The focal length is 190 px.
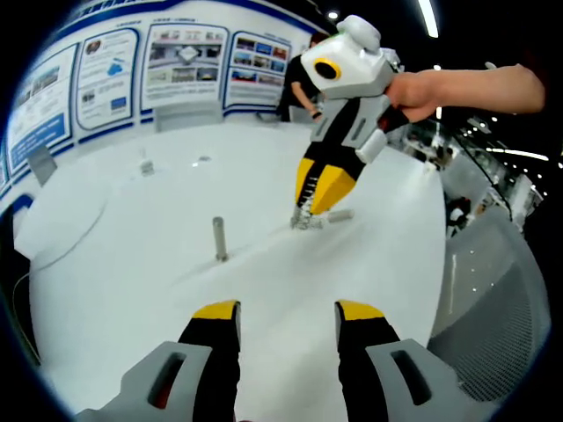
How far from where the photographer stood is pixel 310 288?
19.6cm

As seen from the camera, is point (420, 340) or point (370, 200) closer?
point (420, 340)

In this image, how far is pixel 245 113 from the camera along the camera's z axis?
2.216 meters

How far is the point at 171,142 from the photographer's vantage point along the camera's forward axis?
591 mm

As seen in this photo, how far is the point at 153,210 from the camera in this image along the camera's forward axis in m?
0.260

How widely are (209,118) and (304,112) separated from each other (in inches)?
32.64

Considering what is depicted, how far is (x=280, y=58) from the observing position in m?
1.962

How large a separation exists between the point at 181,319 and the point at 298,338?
0.371 ft

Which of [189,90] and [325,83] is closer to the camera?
[325,83]

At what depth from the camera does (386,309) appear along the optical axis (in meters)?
0.177

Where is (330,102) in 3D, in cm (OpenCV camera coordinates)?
(5.2, -12.9, 18.0)

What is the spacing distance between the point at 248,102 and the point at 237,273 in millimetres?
2537

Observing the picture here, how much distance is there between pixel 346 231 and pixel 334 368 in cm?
21.1

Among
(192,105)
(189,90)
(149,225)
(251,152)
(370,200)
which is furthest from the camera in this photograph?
(189,90)

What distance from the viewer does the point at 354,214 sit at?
1.109 ft

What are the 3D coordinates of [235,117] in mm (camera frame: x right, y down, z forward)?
(-645, -1283, 2147)

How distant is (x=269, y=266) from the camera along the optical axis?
0.215 metres
